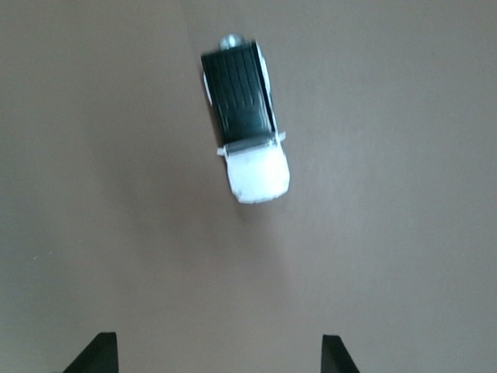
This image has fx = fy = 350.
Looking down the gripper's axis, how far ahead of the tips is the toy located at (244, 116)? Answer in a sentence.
In the gripper's forward direction, the gap from the tips to the toy located at (244, 116) measures 0.119 m.
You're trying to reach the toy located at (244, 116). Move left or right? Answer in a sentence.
Aligning the TCP with the toy located at (244, 116) requires a shift to the right.
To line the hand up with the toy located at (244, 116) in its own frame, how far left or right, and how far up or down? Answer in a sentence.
Aligning the claw with the toy located at (244, 116) in the tool frame takes 0.011 m to the right and 0.124 m up.
